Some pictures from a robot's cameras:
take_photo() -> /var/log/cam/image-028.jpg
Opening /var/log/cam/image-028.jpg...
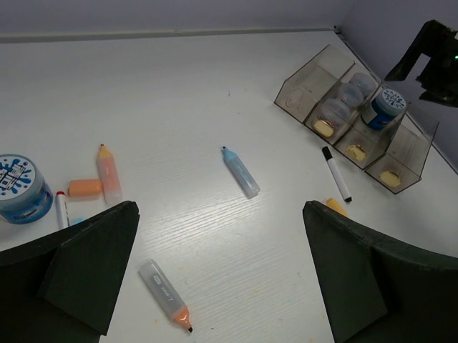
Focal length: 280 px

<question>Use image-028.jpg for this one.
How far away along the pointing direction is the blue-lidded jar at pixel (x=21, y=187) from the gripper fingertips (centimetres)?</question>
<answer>About 10.3 cm</answer>
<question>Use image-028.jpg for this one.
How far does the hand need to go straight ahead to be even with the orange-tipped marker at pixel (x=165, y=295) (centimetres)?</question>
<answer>About 2.2 cm</answer>
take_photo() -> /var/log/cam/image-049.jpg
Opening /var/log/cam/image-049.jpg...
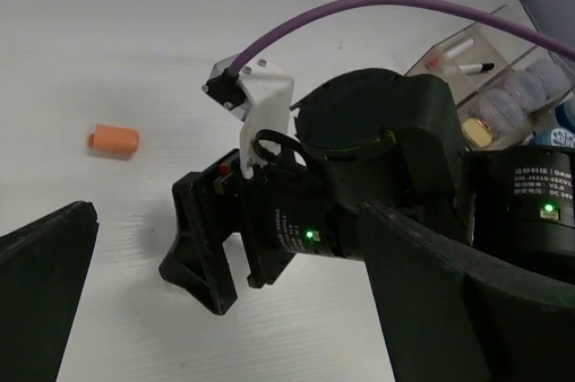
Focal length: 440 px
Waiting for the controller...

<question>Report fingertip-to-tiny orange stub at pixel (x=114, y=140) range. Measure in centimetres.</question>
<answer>About 27.4 cm</answer>
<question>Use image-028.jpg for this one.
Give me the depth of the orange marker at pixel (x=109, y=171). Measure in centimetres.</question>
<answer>About 40.8 cm</answer>
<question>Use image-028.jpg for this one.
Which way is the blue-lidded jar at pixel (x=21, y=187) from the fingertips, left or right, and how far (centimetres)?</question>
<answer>Left by 22.8 cm</answer>
